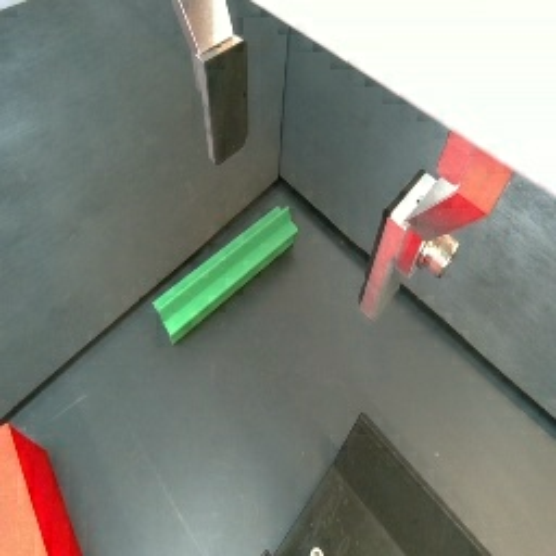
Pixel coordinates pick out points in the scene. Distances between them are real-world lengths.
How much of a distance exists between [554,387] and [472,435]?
7.3cm

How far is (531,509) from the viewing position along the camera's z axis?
25.4 cm

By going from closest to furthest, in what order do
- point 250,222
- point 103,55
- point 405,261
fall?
point 405,261 < point 103,55 < point 250,222

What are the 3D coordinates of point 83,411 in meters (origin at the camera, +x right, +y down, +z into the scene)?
(-0.160, 0.084, 0.287)

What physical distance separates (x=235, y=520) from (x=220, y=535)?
0.013 meters

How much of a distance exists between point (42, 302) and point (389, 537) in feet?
1.018

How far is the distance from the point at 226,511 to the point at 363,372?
5.66 inches

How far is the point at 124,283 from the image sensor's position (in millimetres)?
323

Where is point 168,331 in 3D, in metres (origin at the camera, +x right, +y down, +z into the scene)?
(-0.090, 0.033, 0.298)

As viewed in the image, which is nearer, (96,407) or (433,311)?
(96,407)

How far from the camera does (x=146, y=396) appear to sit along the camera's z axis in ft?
0.965

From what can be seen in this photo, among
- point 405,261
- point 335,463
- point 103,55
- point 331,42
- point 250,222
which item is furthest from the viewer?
point 250,222

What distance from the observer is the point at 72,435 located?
27.8 cm

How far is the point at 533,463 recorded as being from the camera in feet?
0.882

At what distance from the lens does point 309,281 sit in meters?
0.350

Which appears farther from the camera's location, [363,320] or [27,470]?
[363,320]

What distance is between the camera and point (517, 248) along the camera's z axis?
289mm

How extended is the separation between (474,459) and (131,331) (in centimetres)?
30.9

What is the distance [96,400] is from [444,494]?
0.289 metres

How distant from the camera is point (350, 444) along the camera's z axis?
0.253 m

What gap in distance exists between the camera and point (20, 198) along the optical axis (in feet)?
0.916

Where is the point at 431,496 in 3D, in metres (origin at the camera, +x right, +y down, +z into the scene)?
(0.106, 0.108, 0.224)

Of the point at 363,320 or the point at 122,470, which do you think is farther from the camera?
the point at 363,320
